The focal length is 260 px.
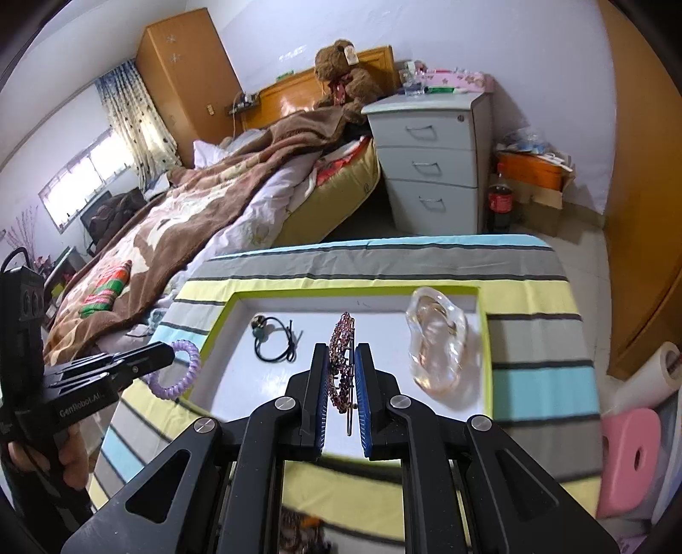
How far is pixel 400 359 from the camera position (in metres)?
0.22

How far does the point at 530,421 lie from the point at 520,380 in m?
0.04

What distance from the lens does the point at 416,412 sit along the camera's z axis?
0.242 ft

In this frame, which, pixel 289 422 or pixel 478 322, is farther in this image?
pixel 478 322

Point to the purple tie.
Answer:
(179, 375)

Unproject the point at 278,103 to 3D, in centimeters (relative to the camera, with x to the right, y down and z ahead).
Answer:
(-42.1, -127.7, 147.9)

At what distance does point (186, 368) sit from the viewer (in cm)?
28.7

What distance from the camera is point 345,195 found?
90.1 cm

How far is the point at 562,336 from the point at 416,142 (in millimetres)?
816

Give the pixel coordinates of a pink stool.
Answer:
(631, 460)

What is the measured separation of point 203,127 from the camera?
1.60 metres

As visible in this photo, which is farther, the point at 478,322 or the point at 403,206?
the point at 403,206

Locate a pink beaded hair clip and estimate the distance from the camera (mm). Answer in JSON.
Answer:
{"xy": [341, 362], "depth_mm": 117}

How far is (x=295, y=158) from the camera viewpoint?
0.83 metres

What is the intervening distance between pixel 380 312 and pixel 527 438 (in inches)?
7.29

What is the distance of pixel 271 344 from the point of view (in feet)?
0.90

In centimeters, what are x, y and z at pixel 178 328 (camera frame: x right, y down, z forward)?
(-25.0, 6.5, 35.0)

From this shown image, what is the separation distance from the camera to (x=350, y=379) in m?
0.11

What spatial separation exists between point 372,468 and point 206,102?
2.38 m

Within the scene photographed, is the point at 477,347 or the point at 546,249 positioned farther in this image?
the point at 546,249
